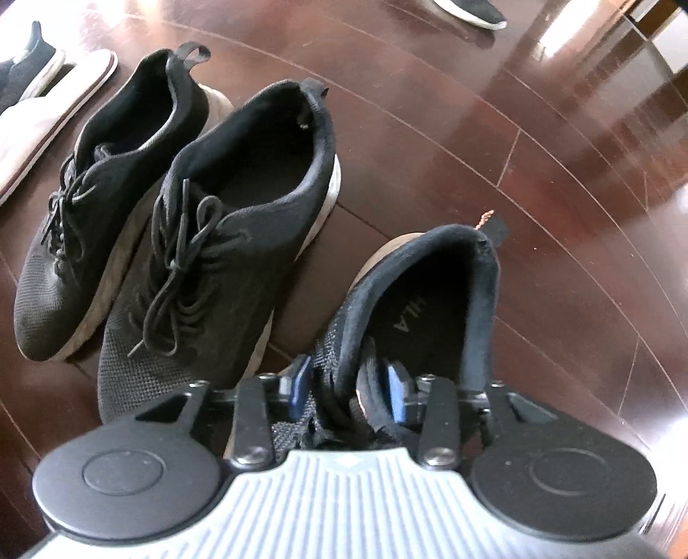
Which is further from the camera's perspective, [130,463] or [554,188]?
[554,188]

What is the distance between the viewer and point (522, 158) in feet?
1.146

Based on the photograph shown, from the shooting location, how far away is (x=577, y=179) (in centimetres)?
36.5

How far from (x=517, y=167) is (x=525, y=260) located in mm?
127

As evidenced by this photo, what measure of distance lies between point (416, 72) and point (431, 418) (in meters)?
0.432

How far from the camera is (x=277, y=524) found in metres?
0.042

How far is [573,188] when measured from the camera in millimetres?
361

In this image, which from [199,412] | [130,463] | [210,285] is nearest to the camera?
[130,463]

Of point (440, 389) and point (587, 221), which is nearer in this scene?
point (440, 389)

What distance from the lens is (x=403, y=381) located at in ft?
0.343

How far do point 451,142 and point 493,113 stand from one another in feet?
0.354

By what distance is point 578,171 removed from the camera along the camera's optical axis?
1.211 feet

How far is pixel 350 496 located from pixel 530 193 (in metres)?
0.408

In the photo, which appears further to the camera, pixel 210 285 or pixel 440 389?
pixel 210 285

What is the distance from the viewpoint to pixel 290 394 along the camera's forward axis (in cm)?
9.5

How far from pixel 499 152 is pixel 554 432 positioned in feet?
1.257

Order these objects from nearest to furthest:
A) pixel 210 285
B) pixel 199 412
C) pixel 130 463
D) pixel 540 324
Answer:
pixel 130 463 < pixel 199 412 < pixel 210 285 < pixel 540 324

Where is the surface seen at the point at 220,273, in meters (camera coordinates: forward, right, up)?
(0.186, -0.074, 0.013)

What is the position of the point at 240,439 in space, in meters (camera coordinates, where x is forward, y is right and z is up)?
(0.065, -0.023, -0.032)

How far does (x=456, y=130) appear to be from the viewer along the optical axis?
33.8 cm

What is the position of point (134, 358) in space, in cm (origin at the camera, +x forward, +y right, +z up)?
(18.4, -14.1, -4.3)

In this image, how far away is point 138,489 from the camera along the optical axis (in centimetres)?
4.3

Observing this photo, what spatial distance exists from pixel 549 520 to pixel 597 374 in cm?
40.5
